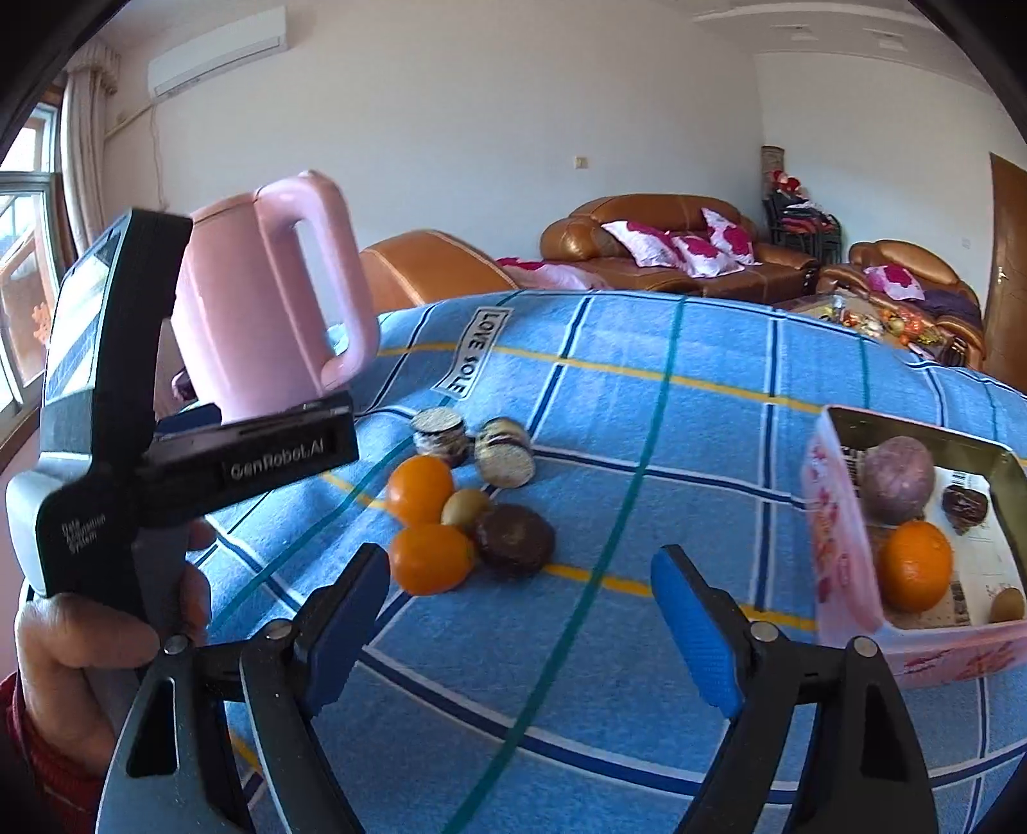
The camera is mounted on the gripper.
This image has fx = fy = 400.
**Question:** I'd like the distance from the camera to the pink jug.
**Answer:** 0.226 m.

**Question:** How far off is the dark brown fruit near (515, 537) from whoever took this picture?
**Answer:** 0.172 m.

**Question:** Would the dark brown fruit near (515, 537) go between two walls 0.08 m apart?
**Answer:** Yes.

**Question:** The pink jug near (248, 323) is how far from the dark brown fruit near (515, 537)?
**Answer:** 0.238 m.

